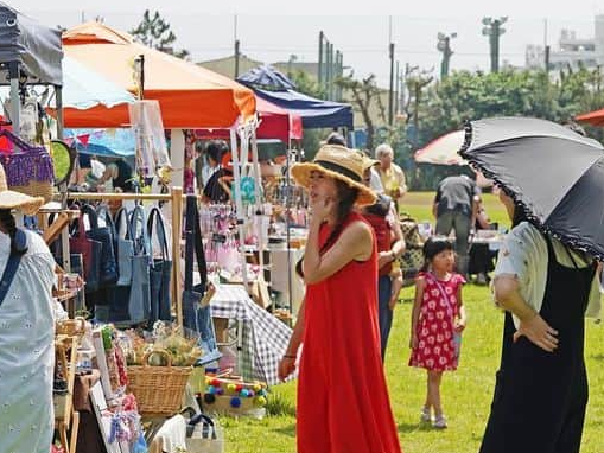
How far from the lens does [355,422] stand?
283 inches

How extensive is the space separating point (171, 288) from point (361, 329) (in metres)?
2.54

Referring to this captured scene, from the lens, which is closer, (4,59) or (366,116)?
(4,59)

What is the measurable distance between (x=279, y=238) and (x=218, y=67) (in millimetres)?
36321

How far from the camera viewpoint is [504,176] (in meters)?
5.81

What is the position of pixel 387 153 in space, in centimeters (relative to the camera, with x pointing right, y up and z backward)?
(97, 83, -1824)

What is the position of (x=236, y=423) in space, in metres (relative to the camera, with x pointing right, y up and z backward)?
(-0.45, -1.36, -11.21)

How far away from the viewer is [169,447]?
8044mm

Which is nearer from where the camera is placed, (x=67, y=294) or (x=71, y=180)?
(x=67, y=294)

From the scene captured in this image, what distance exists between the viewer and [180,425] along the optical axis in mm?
8152

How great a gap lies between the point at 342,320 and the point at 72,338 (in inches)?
47.7

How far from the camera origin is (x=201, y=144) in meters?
26.3

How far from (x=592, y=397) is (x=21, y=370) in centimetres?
780

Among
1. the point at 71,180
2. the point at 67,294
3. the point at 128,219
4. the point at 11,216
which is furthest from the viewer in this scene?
the point at 128,219

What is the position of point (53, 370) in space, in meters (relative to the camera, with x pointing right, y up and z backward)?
(-0.98, -0.57, -6.45)

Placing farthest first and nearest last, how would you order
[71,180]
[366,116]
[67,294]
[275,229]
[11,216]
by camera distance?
[366,116], [275,229], [71,180], [67,294], [11,216]

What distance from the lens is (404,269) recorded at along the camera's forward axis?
63.3 ft

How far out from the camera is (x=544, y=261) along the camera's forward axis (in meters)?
5.81

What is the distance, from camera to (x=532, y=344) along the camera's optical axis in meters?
5.84

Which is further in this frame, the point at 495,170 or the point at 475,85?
the point at 475,85

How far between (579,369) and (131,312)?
15.8 ft

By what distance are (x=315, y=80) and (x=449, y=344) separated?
47293mm

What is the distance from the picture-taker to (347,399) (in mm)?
7181
